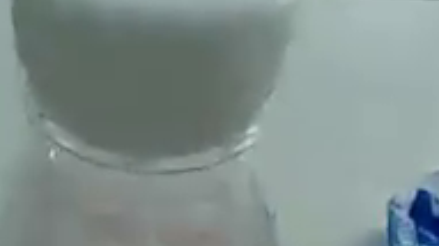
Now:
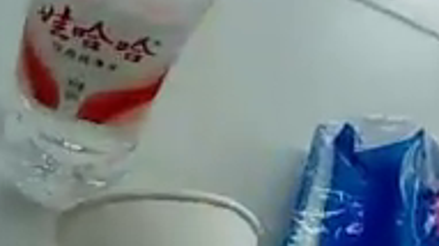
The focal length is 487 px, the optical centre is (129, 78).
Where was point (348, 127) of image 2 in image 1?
[421, 192]
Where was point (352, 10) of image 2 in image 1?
[365, 9]
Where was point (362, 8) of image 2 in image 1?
[372, 2]
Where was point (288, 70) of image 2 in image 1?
[327, 123]
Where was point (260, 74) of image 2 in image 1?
[301, 145]
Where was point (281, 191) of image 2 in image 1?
out of view
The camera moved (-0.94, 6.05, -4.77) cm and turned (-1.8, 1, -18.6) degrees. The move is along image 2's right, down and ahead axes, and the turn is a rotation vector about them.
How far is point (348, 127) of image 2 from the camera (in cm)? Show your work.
Match in image 1: (421, 192)
Lens distortion: too large to triangulate
Estimated depth ≈ 25.1 cm
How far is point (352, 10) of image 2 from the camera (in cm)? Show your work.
Match in image 1: (365, 9)
Lens distortion: too large to triangulate
Estimated depth ≈ 43.3 cm
